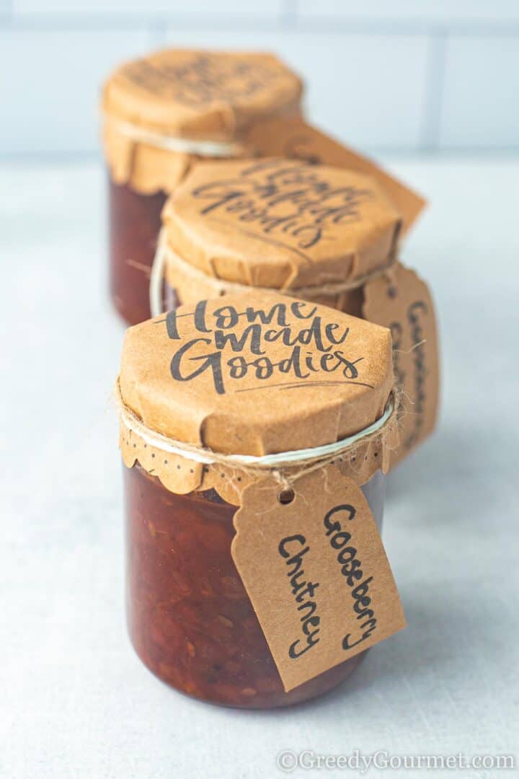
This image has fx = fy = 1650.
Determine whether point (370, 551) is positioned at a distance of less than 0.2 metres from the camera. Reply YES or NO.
NO
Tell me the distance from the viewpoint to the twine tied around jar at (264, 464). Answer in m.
Somewhere near 0.423 metres.
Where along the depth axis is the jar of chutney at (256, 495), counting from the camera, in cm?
42.6 centimetres or so.
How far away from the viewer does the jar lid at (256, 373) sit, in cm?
Around 43.8 centimetres.
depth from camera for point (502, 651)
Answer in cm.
Close to 49.8 centimetres.
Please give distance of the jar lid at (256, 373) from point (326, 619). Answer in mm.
Straight line: 71 millimetres.
